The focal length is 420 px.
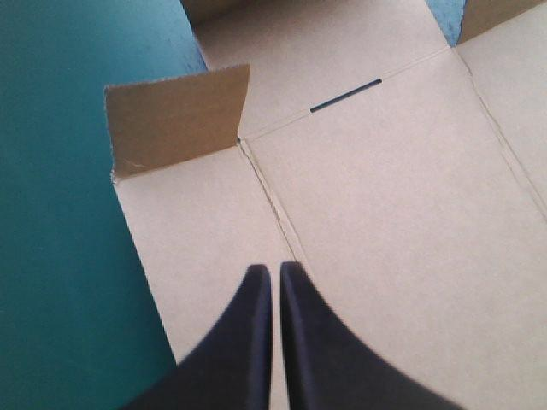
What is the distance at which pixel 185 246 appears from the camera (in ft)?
1.00

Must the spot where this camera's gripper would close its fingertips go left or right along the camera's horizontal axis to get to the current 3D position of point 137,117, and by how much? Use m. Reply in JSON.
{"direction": "left", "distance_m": 0.079}

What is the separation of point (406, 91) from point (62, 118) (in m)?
0.28

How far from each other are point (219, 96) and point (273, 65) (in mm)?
99

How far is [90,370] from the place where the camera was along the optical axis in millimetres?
305

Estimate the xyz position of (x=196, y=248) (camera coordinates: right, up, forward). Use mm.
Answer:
(-53, -46, 305)

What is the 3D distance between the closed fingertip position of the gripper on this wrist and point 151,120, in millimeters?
168

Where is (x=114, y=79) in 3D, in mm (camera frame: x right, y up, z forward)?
(-129, 87, 353)

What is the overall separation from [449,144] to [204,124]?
182 millimetres

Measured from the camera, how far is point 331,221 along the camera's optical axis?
31.5cm

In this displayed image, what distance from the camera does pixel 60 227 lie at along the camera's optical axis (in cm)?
32.9

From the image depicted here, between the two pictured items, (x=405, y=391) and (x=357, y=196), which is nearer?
(x=405, y=391)

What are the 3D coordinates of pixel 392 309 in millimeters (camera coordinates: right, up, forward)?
(87, -89, 300)

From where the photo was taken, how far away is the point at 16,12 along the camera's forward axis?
0.38 meters

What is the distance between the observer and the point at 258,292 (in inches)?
3.84

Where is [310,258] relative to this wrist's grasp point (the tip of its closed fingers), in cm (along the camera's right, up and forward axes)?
(2.8, -2.3, 19.1)

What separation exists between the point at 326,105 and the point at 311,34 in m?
0.06

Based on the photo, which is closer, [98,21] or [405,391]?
[405,391]

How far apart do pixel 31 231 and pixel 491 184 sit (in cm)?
34.8

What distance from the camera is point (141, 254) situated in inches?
11.52

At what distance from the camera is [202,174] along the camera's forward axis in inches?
12.64

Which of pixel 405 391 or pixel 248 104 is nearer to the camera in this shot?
pixel 405 391

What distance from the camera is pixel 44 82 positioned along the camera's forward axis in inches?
14.06

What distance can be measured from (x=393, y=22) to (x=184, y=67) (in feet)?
0.57

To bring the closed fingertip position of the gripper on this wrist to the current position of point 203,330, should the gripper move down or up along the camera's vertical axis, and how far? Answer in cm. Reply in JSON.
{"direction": "down", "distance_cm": 7.0}
